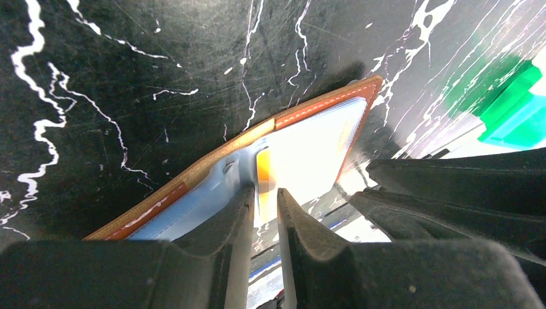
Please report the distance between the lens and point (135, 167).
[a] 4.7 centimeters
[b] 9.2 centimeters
b
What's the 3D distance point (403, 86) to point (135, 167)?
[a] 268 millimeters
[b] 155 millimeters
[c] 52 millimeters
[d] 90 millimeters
b
